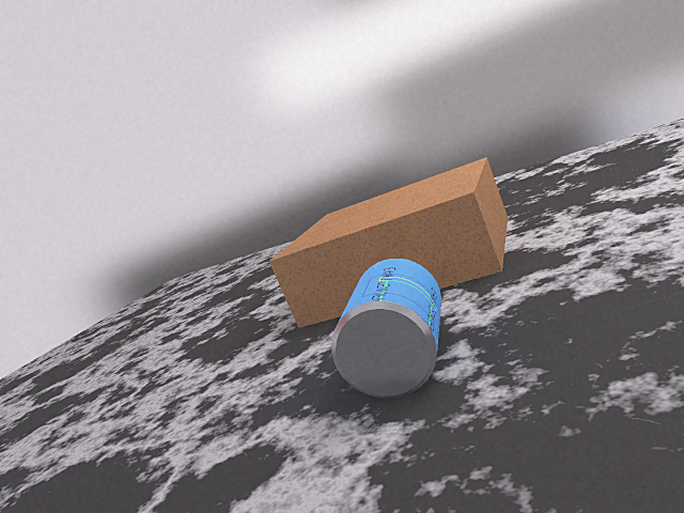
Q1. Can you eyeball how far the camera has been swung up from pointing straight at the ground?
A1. about 79 degrees

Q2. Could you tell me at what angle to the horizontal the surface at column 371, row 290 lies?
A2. about 2 degrees

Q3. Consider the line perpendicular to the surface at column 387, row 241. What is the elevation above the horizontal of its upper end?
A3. about 0 degrees

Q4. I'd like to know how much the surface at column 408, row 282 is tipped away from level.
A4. about 43 degrees

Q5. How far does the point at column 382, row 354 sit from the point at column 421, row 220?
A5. about 21.5 centimetres

